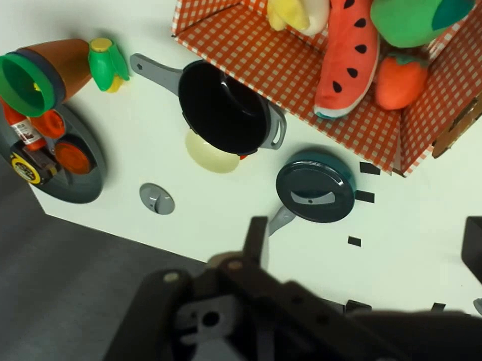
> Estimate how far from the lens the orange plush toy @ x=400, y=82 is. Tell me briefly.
Around 359mm.
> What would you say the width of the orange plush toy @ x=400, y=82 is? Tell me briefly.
Probably around 48mm.
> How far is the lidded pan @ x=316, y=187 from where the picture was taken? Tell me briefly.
Approximately 502mm.
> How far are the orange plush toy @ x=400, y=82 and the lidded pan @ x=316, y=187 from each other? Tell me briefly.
I'd say 192mm.
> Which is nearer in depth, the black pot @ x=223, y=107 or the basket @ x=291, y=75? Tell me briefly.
The basket is the nearer one.
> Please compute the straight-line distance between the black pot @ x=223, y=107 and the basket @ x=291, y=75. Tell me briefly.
They're about 124mm apart.
